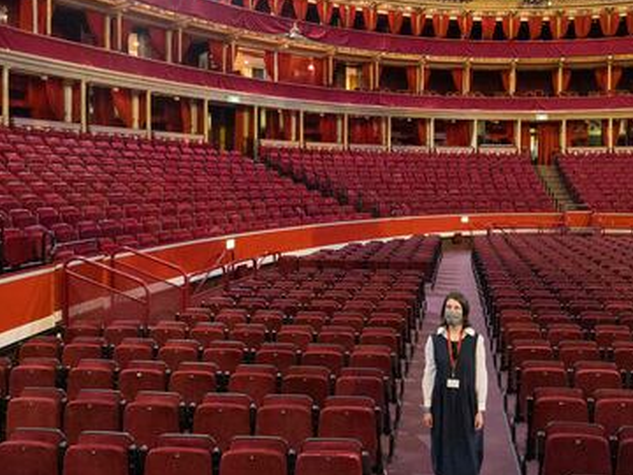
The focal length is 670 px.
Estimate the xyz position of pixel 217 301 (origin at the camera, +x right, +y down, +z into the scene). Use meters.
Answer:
(-1.22, 0.81, 9.03)

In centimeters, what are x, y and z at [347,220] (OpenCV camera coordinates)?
(96, -50, 1925)

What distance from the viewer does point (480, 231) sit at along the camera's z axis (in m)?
22.4

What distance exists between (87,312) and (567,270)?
7.47 m

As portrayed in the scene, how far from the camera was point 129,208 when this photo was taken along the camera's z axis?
1318 centimetres

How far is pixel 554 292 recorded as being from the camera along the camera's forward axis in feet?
29.8

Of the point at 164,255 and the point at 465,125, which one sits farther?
the point at 465,125

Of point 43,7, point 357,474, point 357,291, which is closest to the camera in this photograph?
point 357,474

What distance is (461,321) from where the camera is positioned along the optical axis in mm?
4441

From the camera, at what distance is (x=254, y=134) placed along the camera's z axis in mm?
24633

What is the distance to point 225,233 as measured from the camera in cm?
1444

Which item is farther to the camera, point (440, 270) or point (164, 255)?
point (440, 270)

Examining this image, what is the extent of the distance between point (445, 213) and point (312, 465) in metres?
18.4

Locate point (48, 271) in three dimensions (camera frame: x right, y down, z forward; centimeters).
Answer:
(-317, 38, 877)

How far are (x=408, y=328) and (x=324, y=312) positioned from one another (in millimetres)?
1094

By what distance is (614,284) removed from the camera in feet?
31.4

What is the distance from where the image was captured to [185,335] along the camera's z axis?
7171 millimetres

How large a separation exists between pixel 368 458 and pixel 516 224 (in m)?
19.3

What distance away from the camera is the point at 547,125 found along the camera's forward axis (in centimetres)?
2909

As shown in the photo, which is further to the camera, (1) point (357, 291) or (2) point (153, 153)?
(2) point (153, 153)

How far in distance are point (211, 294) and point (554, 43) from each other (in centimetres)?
2294

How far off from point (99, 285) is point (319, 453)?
5.60 metres

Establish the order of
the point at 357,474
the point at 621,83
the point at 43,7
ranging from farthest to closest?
the point at 621,83, the point at 43,7, the point at 357,474
